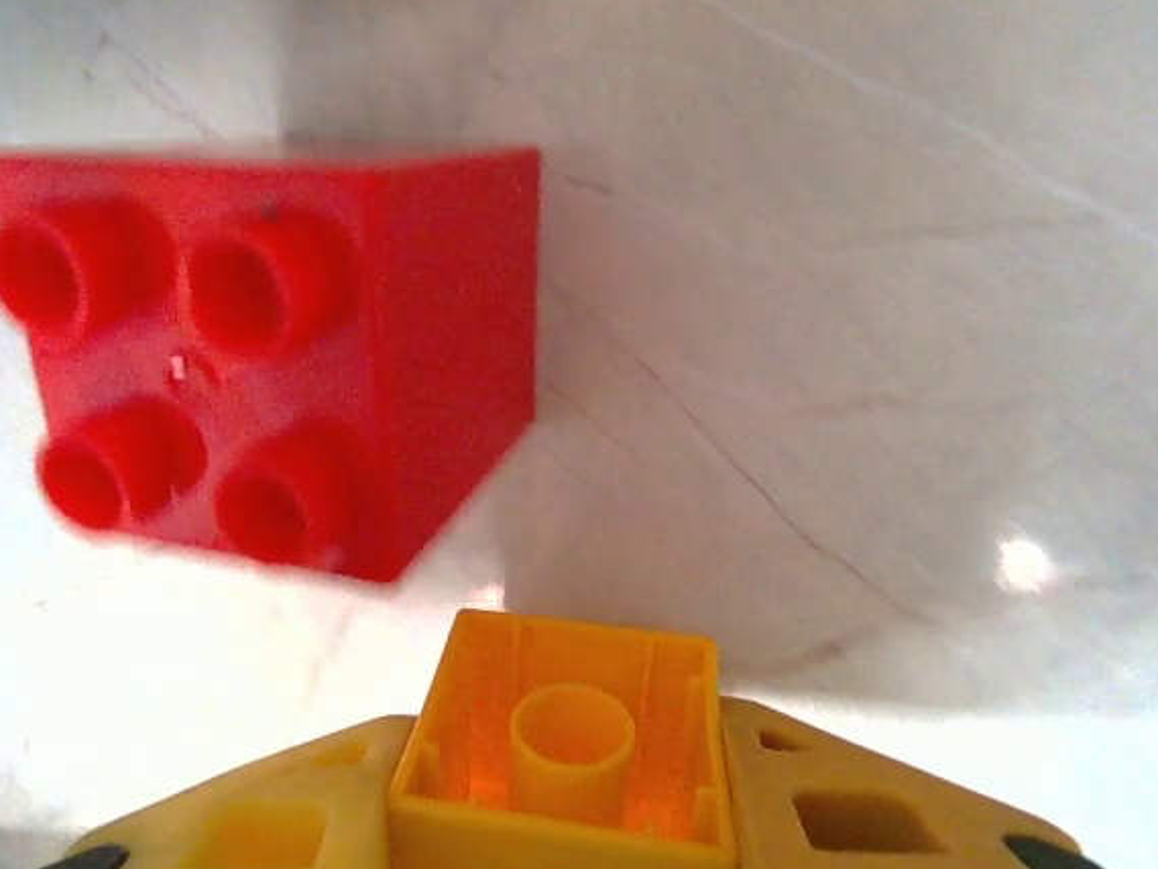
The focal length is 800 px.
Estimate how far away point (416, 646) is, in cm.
11.5
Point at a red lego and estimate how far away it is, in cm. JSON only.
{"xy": [283, 344], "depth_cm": 5.2}
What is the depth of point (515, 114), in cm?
8.3
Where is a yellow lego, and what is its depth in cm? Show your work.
Position in the image: (560, 798)
Opposite edges: (404, 757), (728, 796)
Size in the image = √((728 - 404)² + (796 - 757)²) = 326 px
True size ≈ 2.9 cm
Depth = focal length · true size / size in the image = 800 · 2.9 / 326 = 7.1 cm
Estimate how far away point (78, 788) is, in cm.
15.4
